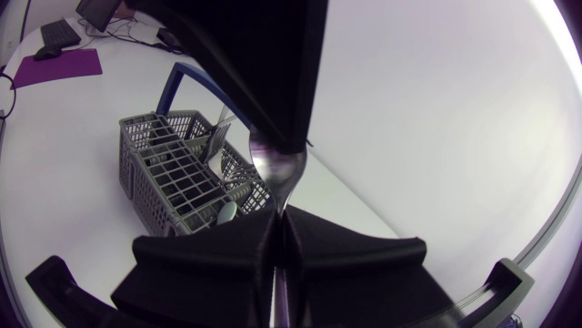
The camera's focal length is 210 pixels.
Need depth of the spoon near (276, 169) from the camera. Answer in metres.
0.089 metres
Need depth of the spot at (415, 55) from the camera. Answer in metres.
0.564 metres
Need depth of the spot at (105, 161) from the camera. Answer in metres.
0.342 metres
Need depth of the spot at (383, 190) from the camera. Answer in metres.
0.711 metres
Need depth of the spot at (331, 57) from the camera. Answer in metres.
0.693 metres
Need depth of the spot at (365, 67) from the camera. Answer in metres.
0.655 metres
